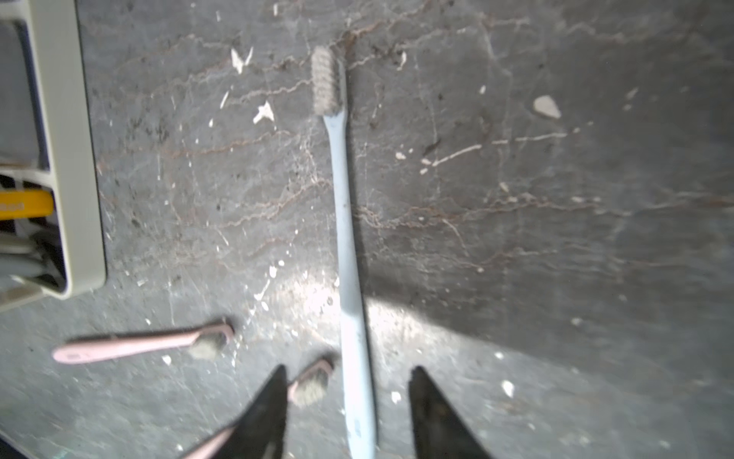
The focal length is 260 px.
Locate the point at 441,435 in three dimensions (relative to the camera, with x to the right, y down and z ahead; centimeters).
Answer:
(2.2, 4.7, 6.3)

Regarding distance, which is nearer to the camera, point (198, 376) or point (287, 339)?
point (287, 339)

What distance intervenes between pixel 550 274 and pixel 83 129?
24.7 centimetres

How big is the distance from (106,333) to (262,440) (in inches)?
8.27

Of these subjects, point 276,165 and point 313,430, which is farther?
point 313,430

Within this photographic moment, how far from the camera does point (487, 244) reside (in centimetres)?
10.1

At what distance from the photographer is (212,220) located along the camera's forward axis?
13.9cm

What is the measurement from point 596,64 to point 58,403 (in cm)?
43.3

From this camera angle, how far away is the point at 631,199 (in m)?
0.085

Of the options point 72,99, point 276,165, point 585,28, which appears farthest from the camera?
point 72,99

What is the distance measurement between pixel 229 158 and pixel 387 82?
83mm

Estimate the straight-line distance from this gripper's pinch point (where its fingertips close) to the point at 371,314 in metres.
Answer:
0.031

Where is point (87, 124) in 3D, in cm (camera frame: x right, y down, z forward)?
(-15.6, -5.8, 15.1)

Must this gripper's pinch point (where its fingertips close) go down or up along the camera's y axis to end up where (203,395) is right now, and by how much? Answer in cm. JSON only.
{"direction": "down", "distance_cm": 5.3}

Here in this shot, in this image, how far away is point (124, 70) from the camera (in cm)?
13.6

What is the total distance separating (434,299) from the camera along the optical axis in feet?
0.367

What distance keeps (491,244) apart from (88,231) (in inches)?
9.00

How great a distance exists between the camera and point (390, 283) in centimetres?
11.7

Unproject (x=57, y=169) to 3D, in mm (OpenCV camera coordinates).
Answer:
(-165, -32, 143)

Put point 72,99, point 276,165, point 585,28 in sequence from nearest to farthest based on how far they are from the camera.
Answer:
point 585,28 → point 276,165 → point 72,99

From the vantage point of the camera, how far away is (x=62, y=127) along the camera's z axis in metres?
0.142

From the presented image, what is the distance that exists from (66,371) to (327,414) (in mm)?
246

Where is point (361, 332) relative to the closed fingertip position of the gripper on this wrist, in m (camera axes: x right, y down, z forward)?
(0.003, -0.005, 0.028)

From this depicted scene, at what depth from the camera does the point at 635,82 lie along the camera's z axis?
0.260 ft

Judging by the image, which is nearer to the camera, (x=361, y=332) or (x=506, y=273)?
(x=506, y=273)

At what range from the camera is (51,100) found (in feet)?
0.446

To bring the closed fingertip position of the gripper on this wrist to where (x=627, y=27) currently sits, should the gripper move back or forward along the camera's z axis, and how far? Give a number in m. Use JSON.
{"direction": "back", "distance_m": 0.018}
